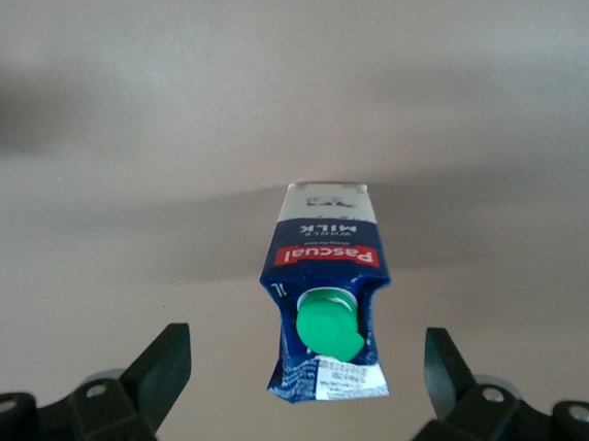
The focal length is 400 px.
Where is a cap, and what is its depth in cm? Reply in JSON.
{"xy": [326, 323], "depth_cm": 19.2}
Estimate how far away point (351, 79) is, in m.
0.35
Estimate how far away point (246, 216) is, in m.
0.39
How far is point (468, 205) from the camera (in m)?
0.39
